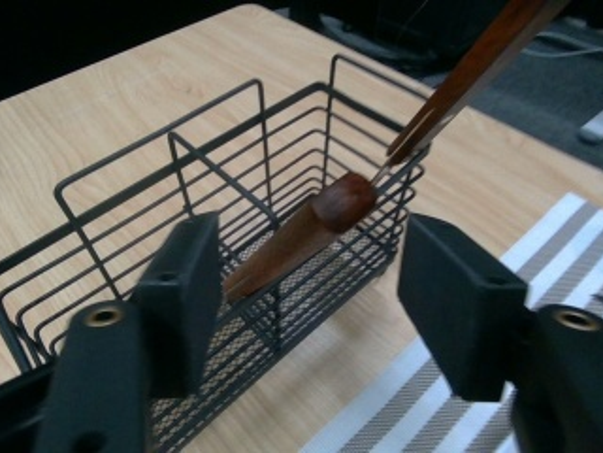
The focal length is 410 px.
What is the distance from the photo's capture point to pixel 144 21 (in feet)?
2.957

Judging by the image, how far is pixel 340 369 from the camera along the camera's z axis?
0.265m

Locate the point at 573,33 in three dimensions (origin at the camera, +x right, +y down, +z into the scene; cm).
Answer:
(110.7, -79.0, 175.0)

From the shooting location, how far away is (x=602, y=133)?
130.6 centimetres

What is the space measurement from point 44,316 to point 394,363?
9.75 inches

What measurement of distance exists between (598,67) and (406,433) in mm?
1857

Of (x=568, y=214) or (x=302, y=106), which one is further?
(x=302, y=106)

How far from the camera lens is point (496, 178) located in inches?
14.82

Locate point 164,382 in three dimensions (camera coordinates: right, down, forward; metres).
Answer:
(-0.026, 0.030, 0.076)

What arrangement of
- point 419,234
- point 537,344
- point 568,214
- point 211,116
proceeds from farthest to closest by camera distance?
point 211,116 > point 568,214 > point 419,234 > point 537,344

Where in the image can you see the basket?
[155,189]

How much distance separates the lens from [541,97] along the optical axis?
148.6 centimetres

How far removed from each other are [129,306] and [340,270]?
0.772ft

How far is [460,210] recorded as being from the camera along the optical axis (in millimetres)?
351

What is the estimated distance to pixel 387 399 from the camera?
9.98 inches

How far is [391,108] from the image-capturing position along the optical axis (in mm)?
443

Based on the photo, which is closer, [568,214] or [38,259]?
[38,259]

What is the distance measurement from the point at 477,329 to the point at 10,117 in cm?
52.4
